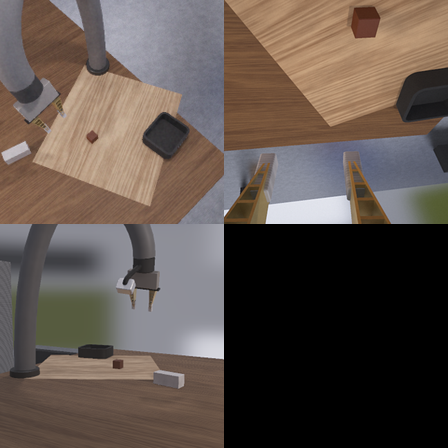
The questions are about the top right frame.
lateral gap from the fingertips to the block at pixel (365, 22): 6.2 centimetres to the right
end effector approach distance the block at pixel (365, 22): 17.9 centimetres
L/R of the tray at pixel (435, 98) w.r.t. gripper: right
